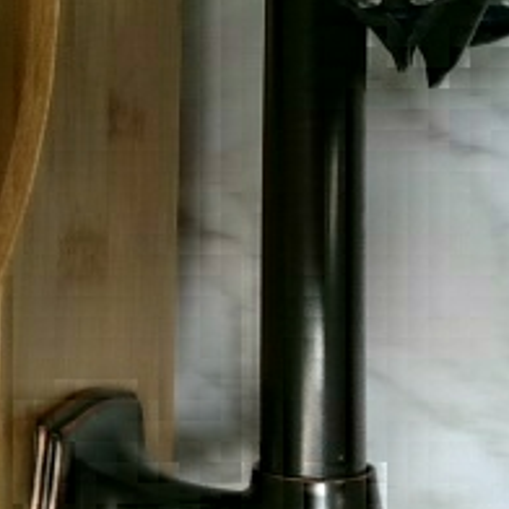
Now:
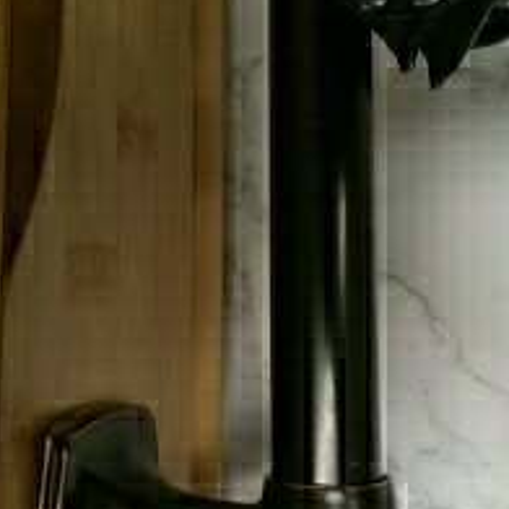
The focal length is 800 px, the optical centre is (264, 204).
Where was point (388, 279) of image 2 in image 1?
hidden
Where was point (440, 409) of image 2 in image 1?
hidden
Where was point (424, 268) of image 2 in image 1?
hidden
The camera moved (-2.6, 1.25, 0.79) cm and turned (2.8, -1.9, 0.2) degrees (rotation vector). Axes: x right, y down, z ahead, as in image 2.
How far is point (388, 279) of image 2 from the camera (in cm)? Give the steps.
In image 1: hidden, so can't triangulate
Estimated depth ≈ 25.3 cm
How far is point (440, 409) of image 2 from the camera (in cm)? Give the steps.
In image 1: hidden, so can't triangulate
Estimated depth ≈ 24.5 cm
